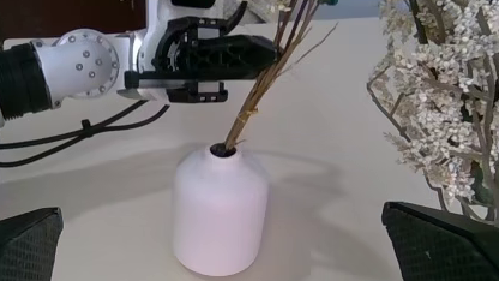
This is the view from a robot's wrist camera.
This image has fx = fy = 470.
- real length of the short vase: 10.6 centimeters
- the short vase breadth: 7.0 centimeters
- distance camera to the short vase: 34.6 centimeters
